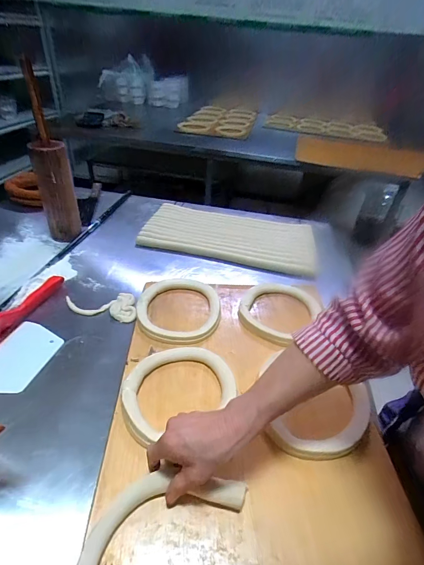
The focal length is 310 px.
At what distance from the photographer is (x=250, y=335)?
61.5 cm

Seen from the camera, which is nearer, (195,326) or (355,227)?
(195,326)

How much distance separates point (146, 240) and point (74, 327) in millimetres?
337

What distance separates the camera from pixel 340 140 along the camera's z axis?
2153mm

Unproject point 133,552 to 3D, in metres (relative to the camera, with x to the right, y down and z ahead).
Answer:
(-0.088, 0.303, 0.350)

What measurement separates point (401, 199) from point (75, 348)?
179.5 cm

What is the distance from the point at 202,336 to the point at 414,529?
0.40 meters

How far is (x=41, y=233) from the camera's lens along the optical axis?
34.70 inches

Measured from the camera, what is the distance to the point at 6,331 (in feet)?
1.90

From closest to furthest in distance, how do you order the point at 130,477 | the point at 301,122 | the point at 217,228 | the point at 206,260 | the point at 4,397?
the point at 130,477
the point at 4,397
the point at 206,260
the point at 217,228
the point at 301,122

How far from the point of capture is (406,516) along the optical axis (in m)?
0.39

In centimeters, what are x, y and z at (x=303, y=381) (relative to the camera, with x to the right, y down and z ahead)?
(10.6, 11.5, 36.1)

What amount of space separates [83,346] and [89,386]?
8.3 cm

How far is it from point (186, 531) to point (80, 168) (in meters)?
2.52

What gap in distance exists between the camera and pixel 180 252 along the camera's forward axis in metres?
0.84

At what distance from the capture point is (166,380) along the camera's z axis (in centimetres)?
51.8

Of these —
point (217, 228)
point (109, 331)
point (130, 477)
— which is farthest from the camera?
point (217, 228)

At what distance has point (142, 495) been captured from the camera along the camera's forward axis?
383mm

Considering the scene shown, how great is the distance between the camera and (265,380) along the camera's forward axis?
0.38 metres

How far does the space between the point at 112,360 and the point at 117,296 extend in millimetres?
163

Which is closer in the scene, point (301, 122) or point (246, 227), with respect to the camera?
point (246, 227)

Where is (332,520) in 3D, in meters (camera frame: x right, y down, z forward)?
(0.151, 0.299, 0.391)

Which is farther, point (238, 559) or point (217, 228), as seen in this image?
point (217, 228)
